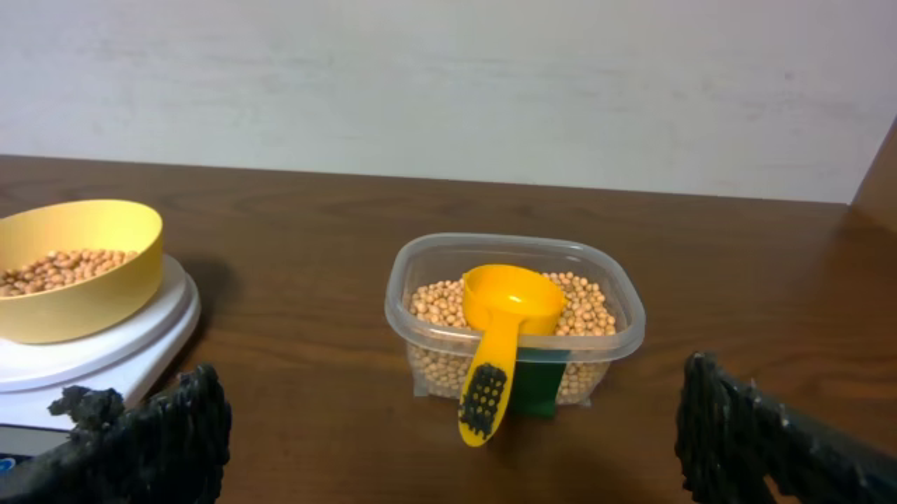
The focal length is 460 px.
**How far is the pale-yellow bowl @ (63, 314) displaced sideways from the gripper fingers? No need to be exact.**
I'd say 8 inches to the left.

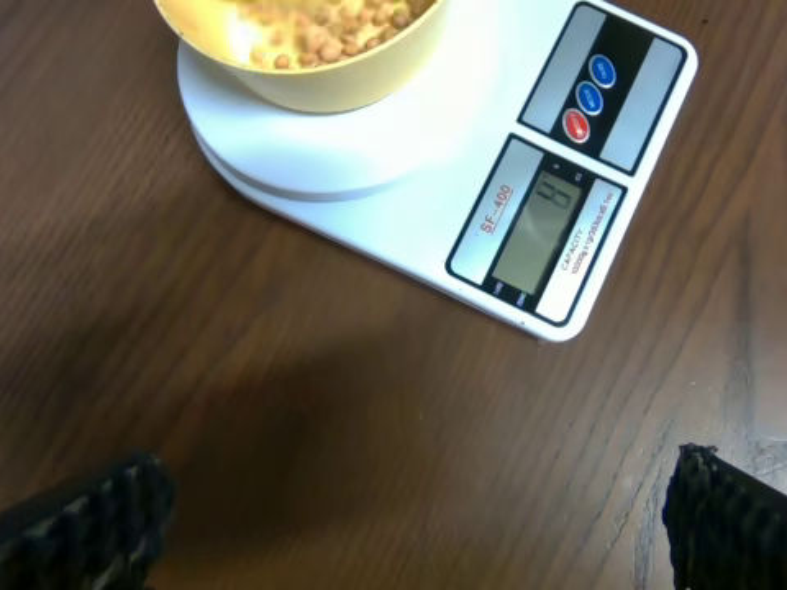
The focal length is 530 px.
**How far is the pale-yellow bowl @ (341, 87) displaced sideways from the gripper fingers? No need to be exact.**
I'd say 1 inch to the left.

